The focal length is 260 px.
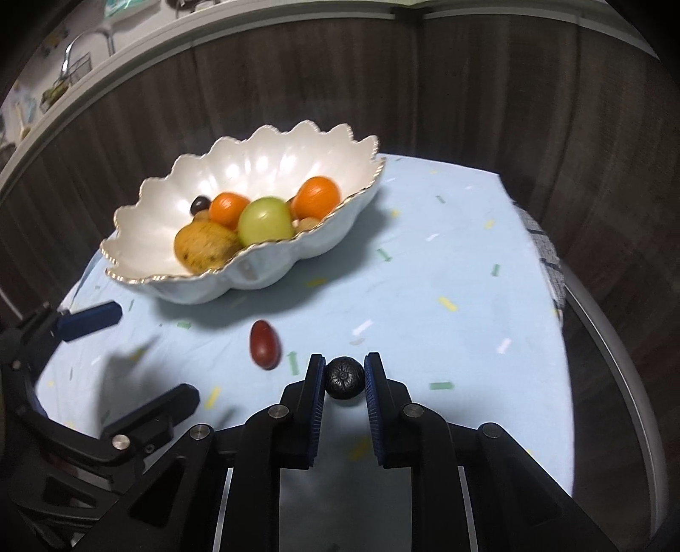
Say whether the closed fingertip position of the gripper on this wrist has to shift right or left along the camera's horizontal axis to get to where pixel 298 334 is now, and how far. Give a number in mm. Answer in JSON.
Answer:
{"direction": "left", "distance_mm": 31}

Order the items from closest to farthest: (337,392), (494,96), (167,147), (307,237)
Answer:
(337,392), (307,237), (494,96), (167,147)

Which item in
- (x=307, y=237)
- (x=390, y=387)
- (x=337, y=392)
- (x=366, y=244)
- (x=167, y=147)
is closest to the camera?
(x=390, y=387)

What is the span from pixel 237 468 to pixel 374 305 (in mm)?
142

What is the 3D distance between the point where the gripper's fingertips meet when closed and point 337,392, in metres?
0.018

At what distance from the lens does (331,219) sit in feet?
0.481

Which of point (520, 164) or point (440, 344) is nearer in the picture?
point (440, 344)

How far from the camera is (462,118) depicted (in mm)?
348

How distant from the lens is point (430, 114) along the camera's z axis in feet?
1.415

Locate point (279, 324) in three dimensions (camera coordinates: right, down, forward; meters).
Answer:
(-0.044, 0.022, 0.176)

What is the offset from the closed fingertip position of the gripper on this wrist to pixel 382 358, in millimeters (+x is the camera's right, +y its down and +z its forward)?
(22, 3, 24)

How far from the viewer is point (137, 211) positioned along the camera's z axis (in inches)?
8.64

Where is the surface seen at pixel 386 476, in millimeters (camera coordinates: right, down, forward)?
(22, 93, 108)

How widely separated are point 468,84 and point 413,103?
0.198 m

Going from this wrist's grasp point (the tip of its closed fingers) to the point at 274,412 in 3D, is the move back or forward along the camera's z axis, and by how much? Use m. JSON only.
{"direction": "back", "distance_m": 0.052}

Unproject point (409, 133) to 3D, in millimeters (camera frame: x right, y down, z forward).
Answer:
(153, -373, 520)

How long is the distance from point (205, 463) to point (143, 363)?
0.541 ft

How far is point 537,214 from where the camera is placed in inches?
10.82

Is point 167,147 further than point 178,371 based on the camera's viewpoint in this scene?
Yes

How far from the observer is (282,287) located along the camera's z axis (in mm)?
198

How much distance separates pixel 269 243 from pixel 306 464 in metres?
0.102

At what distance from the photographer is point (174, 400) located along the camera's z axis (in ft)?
0.291

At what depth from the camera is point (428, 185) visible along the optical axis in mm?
281

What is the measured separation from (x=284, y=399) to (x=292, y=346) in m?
0.076

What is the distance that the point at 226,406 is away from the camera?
0.139m

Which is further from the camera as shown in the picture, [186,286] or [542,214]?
[542,214]

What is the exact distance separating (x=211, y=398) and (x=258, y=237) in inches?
4.69
